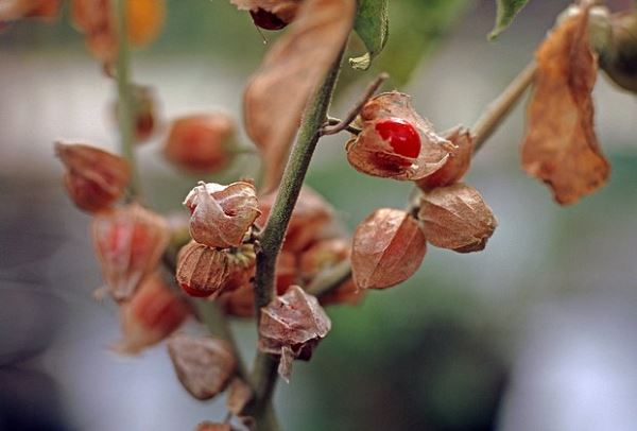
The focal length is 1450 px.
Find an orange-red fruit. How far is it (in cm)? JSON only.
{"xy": [128, 246], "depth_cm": 22.1}
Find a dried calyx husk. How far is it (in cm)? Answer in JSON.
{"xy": [388, 150], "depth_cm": 17.7}
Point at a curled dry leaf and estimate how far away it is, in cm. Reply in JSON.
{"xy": [565, 115], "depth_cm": 22.3}
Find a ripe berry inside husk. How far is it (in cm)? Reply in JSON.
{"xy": [400, 136], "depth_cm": 17.7}
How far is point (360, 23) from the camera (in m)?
0.171
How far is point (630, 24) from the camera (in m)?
0.228
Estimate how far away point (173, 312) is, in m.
0.240
